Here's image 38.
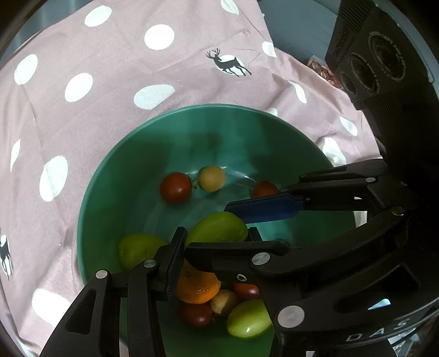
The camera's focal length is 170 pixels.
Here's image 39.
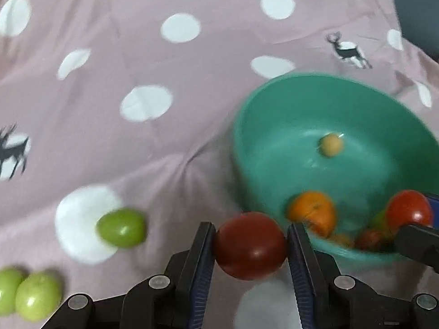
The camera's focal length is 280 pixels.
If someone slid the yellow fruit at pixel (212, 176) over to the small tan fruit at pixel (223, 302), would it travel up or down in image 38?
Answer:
down
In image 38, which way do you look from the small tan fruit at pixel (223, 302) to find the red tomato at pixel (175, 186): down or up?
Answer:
up
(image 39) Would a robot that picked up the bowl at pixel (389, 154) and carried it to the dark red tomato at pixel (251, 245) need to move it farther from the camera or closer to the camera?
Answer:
closer
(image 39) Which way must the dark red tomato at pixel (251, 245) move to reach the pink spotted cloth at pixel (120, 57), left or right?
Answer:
left
